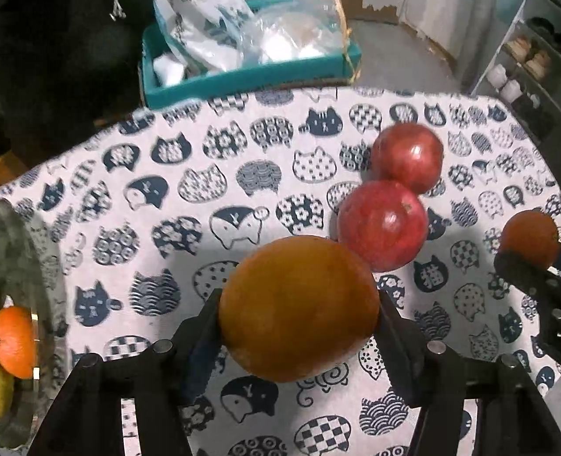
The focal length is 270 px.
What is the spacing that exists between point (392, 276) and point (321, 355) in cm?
15.2

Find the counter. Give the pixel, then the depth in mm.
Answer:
(194, 198), 217 mm

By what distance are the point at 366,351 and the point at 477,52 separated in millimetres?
1436

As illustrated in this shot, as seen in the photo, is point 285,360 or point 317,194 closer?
point 285,360

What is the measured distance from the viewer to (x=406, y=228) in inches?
6.54

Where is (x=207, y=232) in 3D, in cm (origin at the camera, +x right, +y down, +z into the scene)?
(-5.8, 0.4, 20.7)

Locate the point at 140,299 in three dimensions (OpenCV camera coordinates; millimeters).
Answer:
(-102, 52, 171)

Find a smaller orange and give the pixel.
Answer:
(529, 237)

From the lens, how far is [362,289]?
0.09 m

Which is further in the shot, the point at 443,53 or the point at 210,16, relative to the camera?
the point at 443,53

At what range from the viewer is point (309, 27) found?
1.142 ft

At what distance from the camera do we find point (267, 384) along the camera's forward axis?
0.544 ft

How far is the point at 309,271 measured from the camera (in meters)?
0.08

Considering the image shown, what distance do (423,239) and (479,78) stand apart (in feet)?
3.80

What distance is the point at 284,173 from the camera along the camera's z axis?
0.786 feet

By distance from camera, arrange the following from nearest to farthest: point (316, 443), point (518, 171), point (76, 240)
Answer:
point (316, 443) < point (76, 240) < point (518, 171)

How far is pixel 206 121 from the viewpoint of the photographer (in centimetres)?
23.9

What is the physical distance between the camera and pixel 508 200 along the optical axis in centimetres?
24.9

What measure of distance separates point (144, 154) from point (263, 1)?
481 millimetres

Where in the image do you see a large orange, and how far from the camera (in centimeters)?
[298,307], 8.0 centimeters
